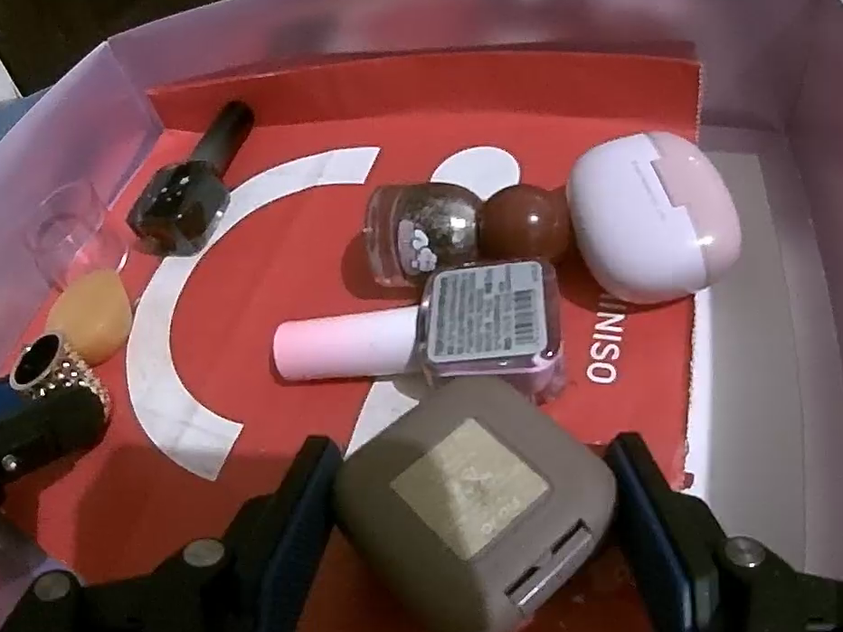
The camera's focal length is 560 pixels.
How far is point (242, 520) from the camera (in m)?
0.09
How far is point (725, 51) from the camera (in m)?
0.17
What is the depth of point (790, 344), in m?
0.14
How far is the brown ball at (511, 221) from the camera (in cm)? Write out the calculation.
Real size ≈ 2.5 cm
Opposite edges: (480, 220), (570, 223)
Size in pixels = sqrt((570 - 480)^2 + (223 - 220)^2) = 90 px
Depth = focal length * real size / size in pixels = 560 * 2.5 / 90 = 15.6 cm
